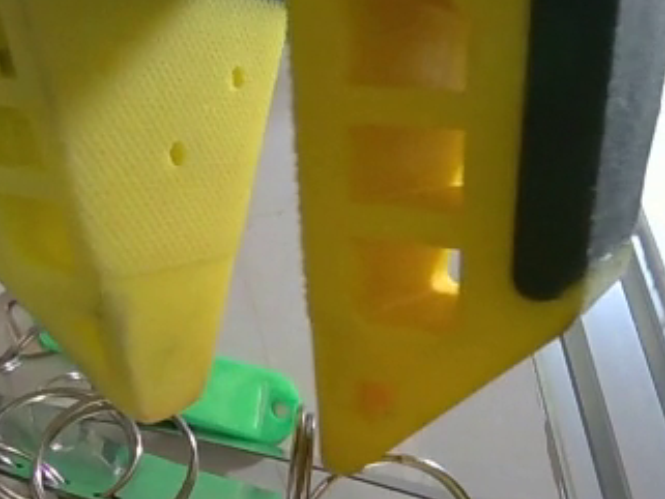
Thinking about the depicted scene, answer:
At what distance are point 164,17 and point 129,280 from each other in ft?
0.103

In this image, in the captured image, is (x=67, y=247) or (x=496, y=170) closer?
(x=496, y=170)

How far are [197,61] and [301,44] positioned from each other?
0.130ft

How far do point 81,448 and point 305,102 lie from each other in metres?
0.166

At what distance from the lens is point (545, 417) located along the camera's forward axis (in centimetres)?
25.6

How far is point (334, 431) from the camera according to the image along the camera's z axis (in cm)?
8.6

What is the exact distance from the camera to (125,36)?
0.295ft

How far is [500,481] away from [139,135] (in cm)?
18.3

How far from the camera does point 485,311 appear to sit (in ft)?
0.233

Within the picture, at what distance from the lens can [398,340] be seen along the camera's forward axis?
0.076 meters

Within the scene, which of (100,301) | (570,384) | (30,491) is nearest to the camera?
(100,301)

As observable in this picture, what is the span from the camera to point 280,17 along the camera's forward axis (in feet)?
0.391

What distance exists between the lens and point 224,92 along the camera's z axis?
10.9cm

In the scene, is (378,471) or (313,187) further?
(378,471)

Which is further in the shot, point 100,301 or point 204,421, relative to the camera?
point 204,421

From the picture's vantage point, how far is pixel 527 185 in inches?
2.52

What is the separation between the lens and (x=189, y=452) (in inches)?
8.72

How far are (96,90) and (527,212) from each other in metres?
0.048

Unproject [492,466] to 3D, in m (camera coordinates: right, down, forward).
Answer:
(0.047, 0.065, 0.244)

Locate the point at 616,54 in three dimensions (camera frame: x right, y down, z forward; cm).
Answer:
(2.0, -1.4, 5.8)

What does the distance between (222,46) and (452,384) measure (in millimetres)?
56

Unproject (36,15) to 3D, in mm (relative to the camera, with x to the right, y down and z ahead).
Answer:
(-29, -23, 78)

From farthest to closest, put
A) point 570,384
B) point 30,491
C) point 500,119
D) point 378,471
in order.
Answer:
point 570,384, point 378,471, point 30,491, point 500,119
